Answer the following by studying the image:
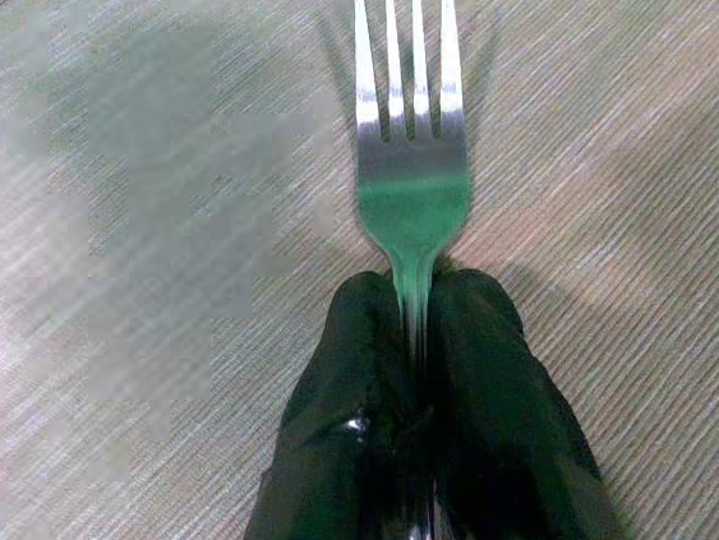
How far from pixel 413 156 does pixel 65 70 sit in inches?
4.01

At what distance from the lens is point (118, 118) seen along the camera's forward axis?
0.438ft

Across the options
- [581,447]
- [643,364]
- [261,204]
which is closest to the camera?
[581,447]

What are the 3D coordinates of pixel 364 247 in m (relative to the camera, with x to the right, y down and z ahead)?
(0.001, -0.005, 0.110)

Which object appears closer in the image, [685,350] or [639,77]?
[685,350]

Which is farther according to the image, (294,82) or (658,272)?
(294,82)

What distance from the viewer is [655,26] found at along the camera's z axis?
123 mm

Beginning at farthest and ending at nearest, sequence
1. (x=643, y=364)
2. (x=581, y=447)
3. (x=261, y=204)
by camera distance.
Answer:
(x=261, y=204)
(x=643, y=364)
(x=581, y=447)

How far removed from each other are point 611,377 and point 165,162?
0.358ft

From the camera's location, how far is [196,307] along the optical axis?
11.1cm

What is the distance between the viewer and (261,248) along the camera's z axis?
4.47 inches

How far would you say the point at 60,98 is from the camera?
138mm

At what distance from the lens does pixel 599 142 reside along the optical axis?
11.3cm

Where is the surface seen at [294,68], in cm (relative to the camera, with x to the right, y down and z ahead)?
(-1.7, -5.2, 13.1)

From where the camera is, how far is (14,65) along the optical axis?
0.145 m

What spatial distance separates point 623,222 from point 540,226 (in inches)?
0.69

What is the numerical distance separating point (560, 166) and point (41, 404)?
0.120 meters

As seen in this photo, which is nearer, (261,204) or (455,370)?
(455,370)

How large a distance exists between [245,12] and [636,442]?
0.457 feet

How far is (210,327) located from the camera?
109 millimetres

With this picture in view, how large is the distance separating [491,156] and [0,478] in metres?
0.118

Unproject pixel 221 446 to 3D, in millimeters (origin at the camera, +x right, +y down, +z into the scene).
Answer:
(-26, 33, 100)

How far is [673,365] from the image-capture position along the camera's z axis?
0.096 metres
